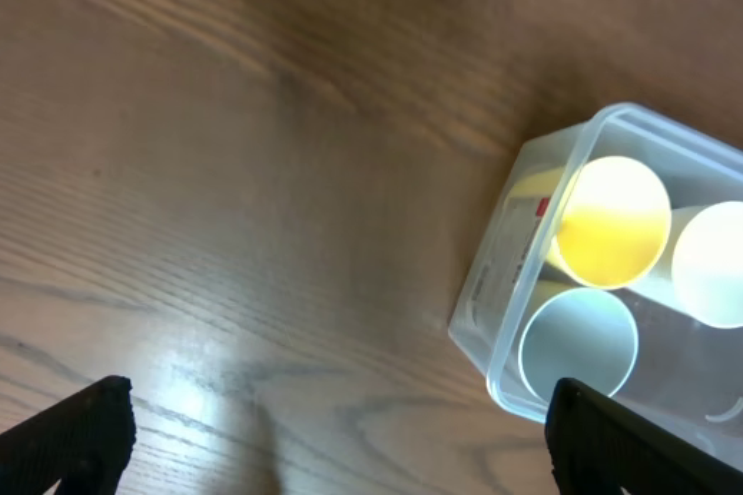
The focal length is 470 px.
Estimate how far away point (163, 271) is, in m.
0.33
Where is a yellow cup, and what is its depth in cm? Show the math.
Position in the image: (609, 242)
Edge pixels: (591, 284), (640, 164)
Size in pixels = √((640 - 591)² + (284 - 164)²) = 130 px
True size ≈ 7.5 cm
Depth = focal length · true size / size in pixels = 470 · 7.5 / 130 = 27.1 cm
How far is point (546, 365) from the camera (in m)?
0.30
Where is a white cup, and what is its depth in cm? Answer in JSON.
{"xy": [717, 275], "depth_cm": 28.1}
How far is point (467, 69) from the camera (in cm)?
33.7
